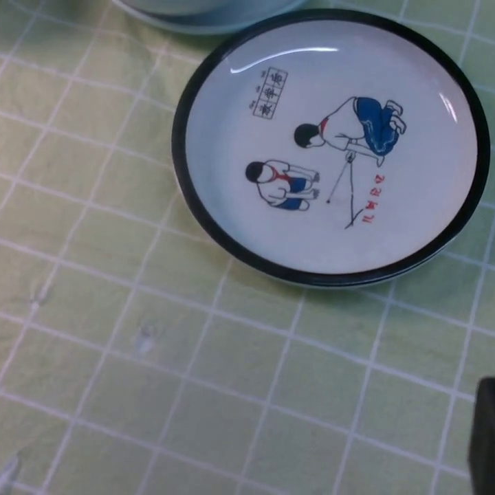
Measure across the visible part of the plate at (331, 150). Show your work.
Physical span ≈ 18.9 cm
Edge pixels: (172, 148), (489, 148)
Span in pixels = 489 - 172 = 317 px
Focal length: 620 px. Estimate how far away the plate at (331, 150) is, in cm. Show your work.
Depth = focal length × physical span / span in pixels = 620 × 18.9 / 317 = 37.0 cm
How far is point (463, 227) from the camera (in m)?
0.351
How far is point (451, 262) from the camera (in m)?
0.368
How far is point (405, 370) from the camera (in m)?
0.346
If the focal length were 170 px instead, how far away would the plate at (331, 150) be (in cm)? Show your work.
Depth = focal length × physical span / span in pixels = 170 × 18.9 / 317 = 10.1 cm
